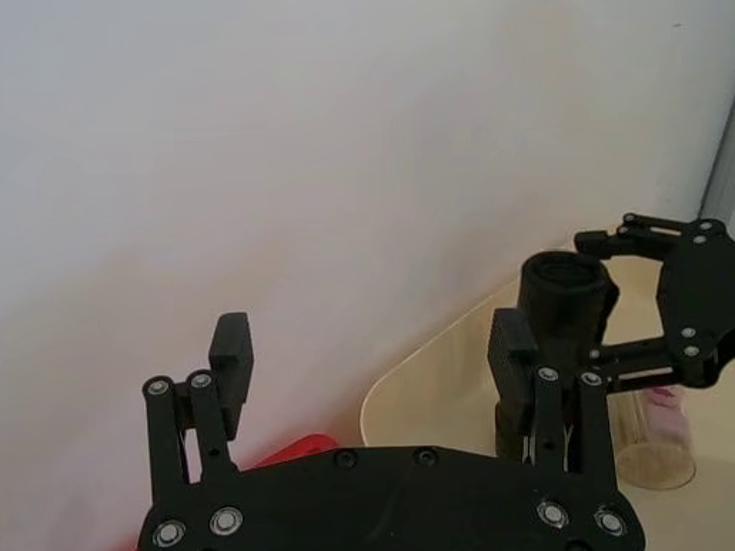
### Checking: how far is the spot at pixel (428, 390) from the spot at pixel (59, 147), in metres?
Between the spot at pixel (428, 390) and the spot at pixel (59, 147), the distance is 0.289 metres.

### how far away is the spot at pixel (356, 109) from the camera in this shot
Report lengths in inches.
The spot at pixel (356, 109) appears at a camera distance of 11.1 inches.

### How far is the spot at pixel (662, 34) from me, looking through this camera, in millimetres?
The camera is separated from the spot at pixel (662, 34) by 490 millimetres.

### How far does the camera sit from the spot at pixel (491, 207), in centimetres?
The z-distance from the camera to the spot at pixel (491, 207) is 41.1 centimetres.

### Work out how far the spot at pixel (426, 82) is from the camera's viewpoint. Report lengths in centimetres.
The distance between the lens and the spot at pixel (426, 82) is 30.9 centimetres.

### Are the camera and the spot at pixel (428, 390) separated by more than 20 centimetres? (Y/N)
Y

